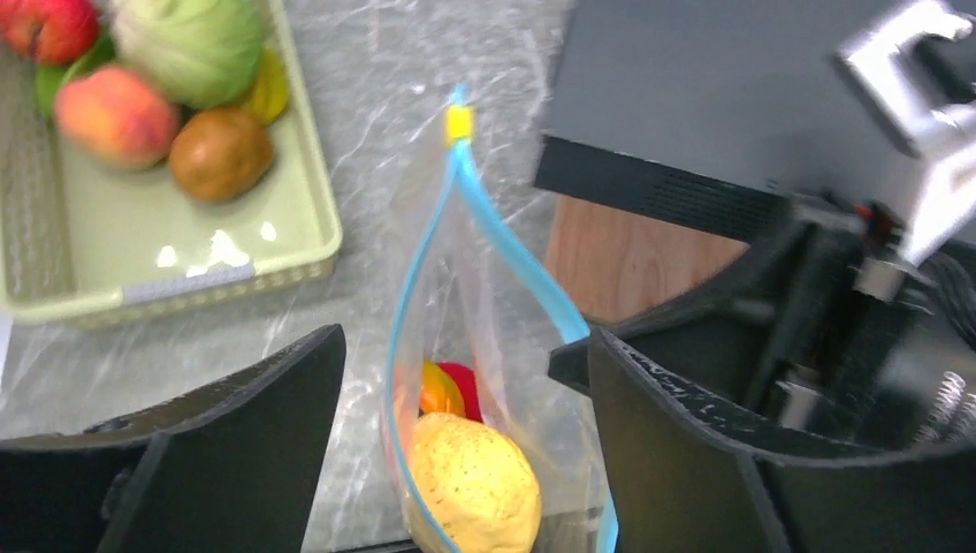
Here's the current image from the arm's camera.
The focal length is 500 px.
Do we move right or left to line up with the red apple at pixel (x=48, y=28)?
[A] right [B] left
[B] left
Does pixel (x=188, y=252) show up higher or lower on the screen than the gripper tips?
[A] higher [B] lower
[A] higher
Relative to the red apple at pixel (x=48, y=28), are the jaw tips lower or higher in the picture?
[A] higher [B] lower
[B] lower
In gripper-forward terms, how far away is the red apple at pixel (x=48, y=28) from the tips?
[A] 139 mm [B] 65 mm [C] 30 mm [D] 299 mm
[D] 299 mm
